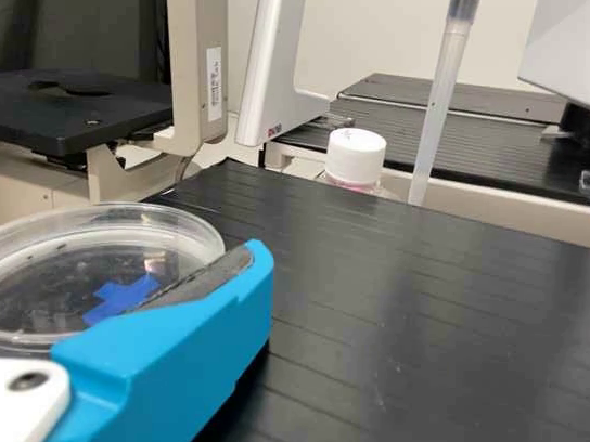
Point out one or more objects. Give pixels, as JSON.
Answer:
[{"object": "petri dish", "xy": [59, 260]}, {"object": "bench", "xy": [438, 313]}]

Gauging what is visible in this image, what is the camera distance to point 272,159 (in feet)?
1.320

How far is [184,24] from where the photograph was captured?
31.1 centimetres

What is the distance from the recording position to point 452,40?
324 mm

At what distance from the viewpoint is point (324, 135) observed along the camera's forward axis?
0.426 meters
